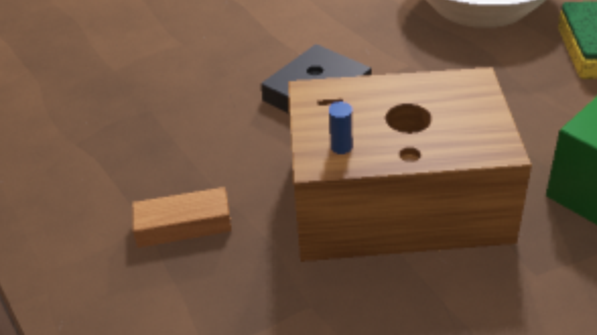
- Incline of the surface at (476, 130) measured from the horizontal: 0 deg
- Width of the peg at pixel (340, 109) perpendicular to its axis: 1.3 centimeters
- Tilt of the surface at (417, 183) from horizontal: 88 deg
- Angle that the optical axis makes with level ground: 43 deg
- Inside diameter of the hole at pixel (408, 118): 2.7 centimeters
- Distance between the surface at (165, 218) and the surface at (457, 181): 17.3 centimeters
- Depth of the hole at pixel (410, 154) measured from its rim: 0.6 centimeters
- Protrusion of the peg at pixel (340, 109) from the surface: 2.7 centimeters
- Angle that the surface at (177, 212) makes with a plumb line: 88 deg
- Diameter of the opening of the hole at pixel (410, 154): 1.2 centimeters
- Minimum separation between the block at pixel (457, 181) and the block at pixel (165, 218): 4.0 centimeters
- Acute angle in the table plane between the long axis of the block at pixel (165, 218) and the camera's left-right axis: 10 deg
